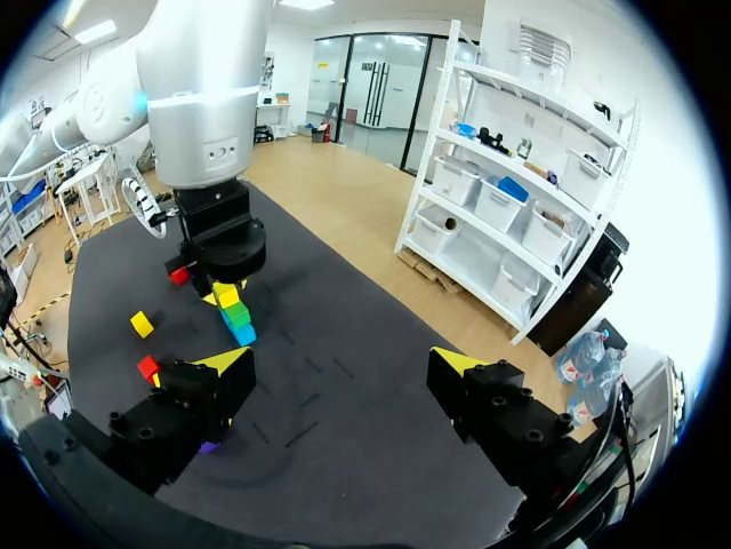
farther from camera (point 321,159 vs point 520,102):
point 321,159
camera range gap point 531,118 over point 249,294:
604 millimeters
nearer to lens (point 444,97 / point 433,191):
point 444,97
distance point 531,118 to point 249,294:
1854 millimeters
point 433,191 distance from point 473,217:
313 millimeters
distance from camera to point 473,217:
1259 millimeters
